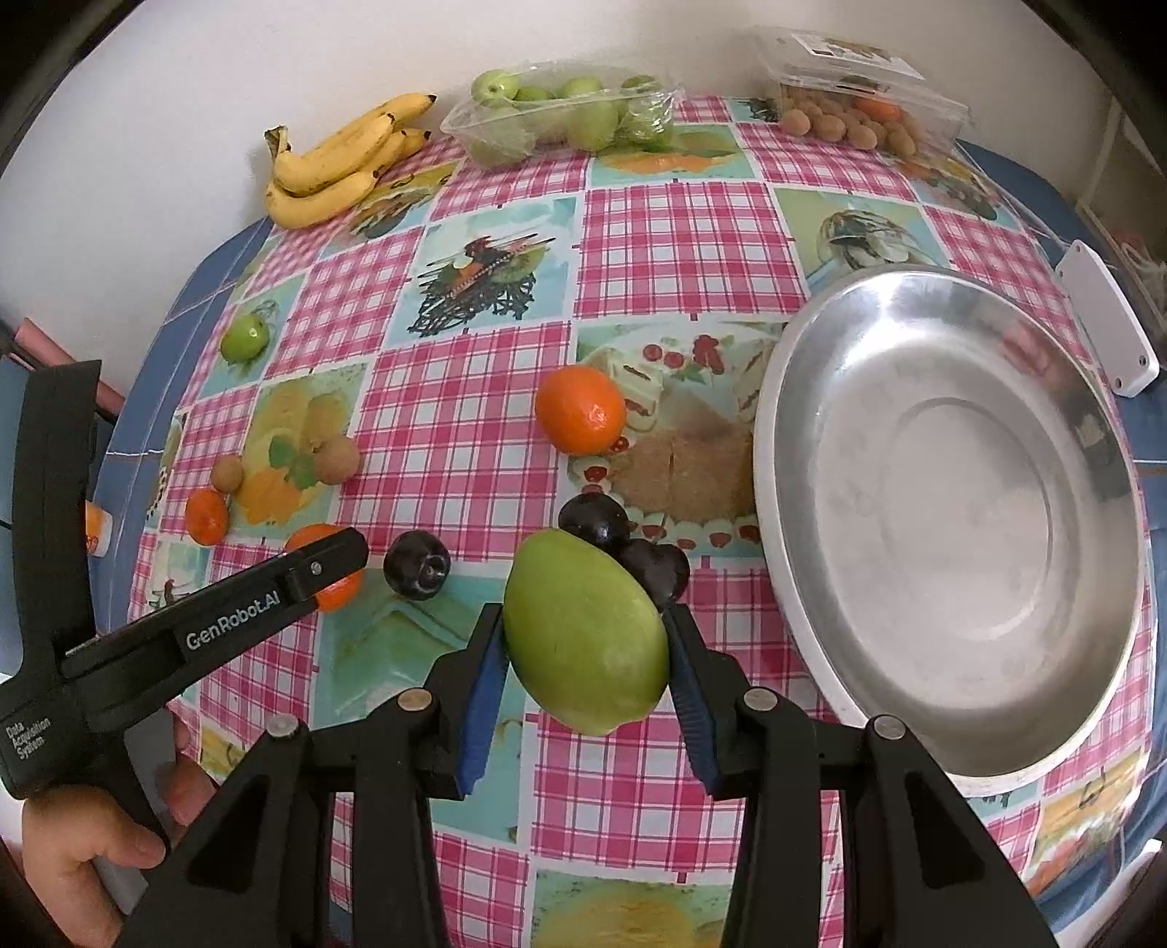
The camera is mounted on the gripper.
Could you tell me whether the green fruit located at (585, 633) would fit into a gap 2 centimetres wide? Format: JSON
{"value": false}
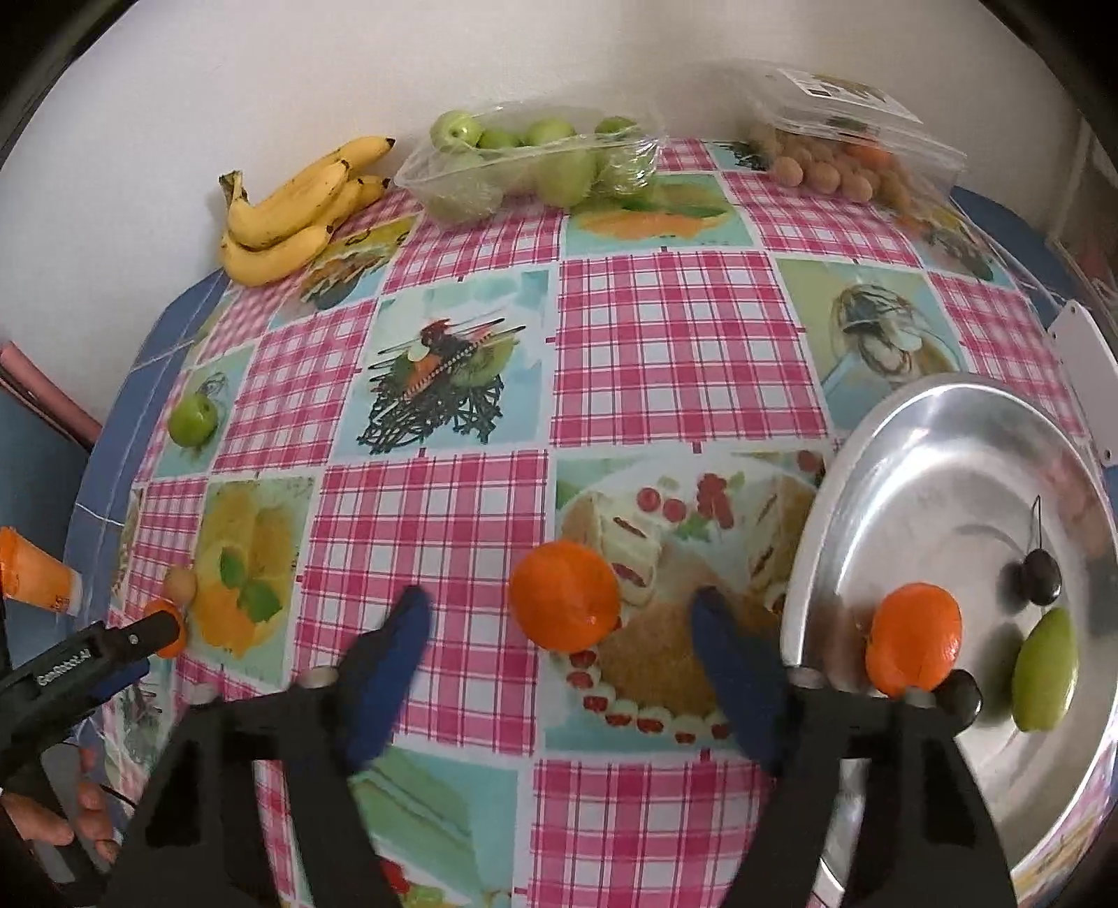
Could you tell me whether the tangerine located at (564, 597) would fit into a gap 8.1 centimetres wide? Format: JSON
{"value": true}
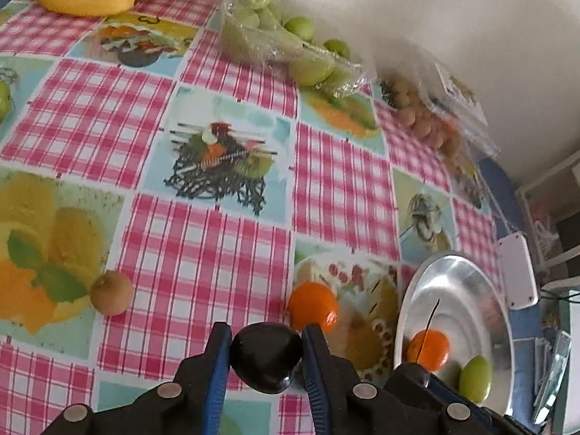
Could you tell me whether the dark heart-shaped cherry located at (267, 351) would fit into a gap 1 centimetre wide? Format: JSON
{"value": false}
